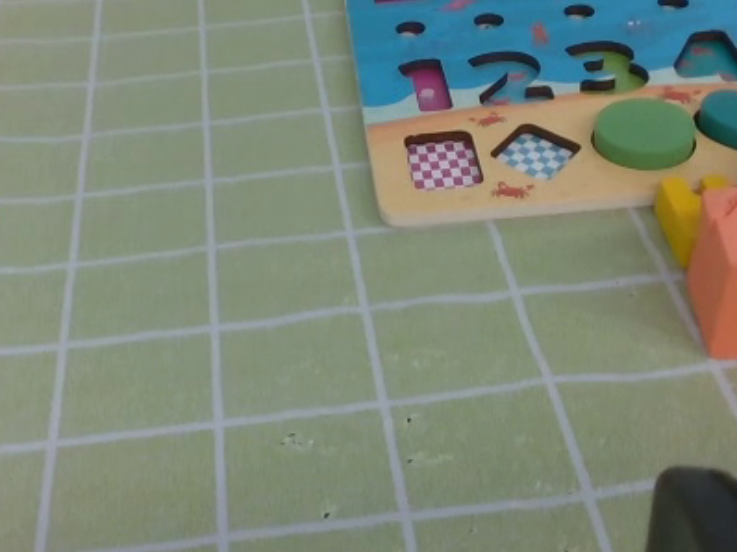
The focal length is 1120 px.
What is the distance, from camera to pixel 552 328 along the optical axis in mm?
362

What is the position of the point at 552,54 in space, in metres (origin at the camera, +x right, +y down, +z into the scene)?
(0.078, -0.094, 0.484)

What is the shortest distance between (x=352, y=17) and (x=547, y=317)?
0.21 m

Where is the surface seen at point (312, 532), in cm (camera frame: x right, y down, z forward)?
(-1.5, 7.0, 30.6)

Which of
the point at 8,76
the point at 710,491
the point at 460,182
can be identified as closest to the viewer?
the point at 710,491

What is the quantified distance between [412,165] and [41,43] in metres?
0.21

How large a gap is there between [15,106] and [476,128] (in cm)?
20.0

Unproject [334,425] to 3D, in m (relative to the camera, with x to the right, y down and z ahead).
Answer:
(-0.010, 0.044, 0.335)

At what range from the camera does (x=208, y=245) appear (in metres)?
0.40

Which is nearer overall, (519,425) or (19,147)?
(519,425)

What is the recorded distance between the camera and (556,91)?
1.508 feet

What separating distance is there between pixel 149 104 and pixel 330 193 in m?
0.11

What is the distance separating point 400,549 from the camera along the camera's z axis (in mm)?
301

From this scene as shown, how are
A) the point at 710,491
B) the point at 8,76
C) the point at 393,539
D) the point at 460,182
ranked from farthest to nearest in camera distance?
the point at 8,76 > the point at 460,182 > the point at 393,539 > the point at 710,491

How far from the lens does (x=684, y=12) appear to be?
0.51 meters

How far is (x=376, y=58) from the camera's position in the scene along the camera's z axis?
0.49 m

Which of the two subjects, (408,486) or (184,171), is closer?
(408,486)

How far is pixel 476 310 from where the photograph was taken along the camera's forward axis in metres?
0.37

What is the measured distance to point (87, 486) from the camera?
320 mm

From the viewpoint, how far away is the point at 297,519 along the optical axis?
0.31 metres

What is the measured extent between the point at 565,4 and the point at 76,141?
0.752ft

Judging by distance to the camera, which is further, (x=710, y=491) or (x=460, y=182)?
(x=460, y=182)

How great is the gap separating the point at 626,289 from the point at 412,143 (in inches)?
4.36
